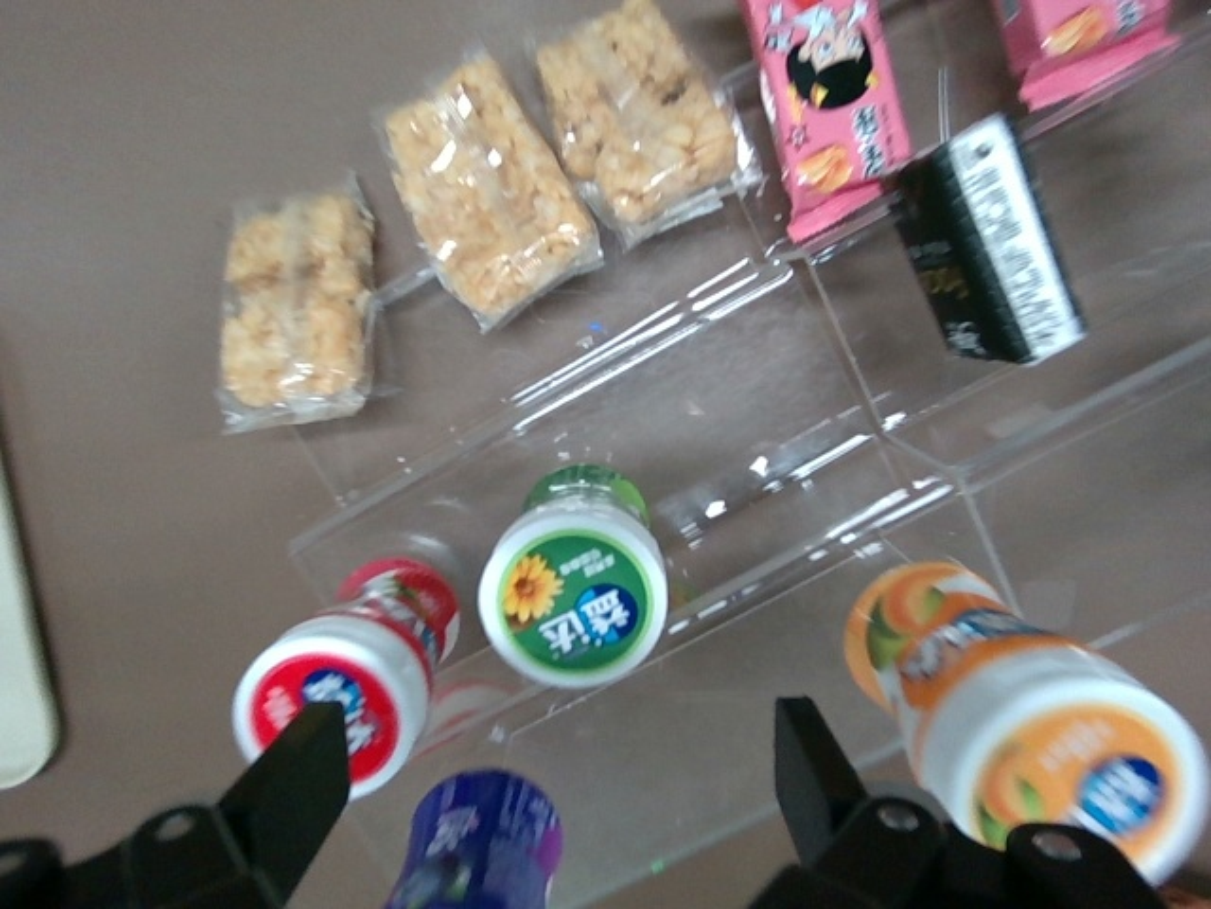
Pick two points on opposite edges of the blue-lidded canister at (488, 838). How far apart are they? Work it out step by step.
True size ≈ 4.8 cm
Edge pixels: (411, 838), (561, 838)
Size in pixels = 561 - 411 = 150 px
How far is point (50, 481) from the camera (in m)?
0.385
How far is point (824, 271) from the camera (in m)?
0.358
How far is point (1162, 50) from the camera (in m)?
0.291
